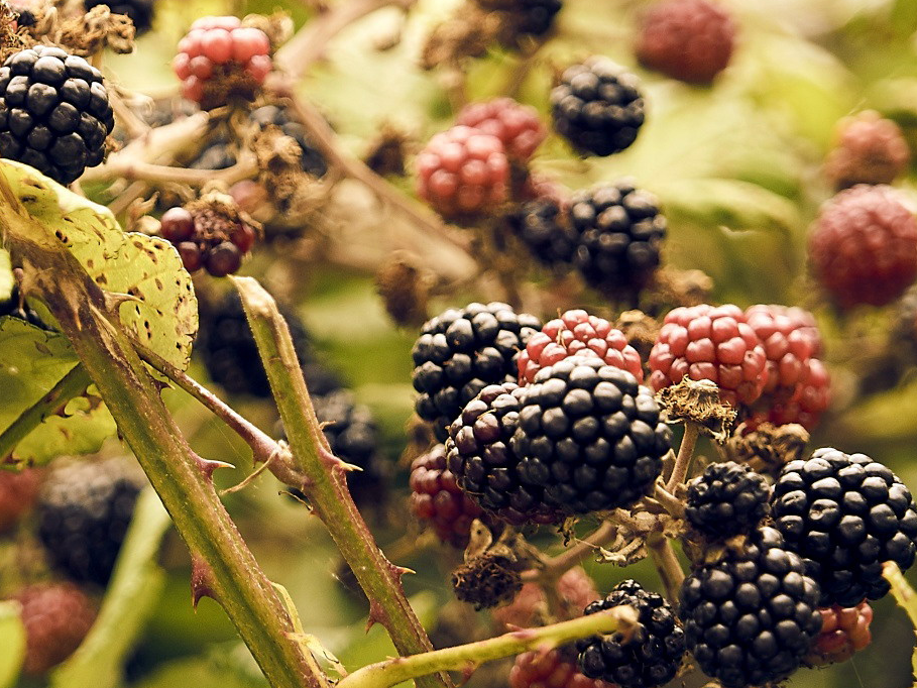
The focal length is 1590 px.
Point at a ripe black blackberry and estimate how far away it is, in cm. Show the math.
Location: (560, 442)
Endpoints: (448, 461), (661, 426)
Size in pixels = √((661 − 448)² + (461 − 426)²) = 216 px
Physical size ≈ 2.2 cm
Depth = focal length × physical size ÷ size in pixels = 1590 × 2.2 ÷ 216 = 16.2 cm
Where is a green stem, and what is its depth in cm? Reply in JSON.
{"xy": [248, 614], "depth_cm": 16.2}
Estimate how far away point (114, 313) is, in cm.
16.2
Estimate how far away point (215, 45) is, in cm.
19.4
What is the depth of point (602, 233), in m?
0.204
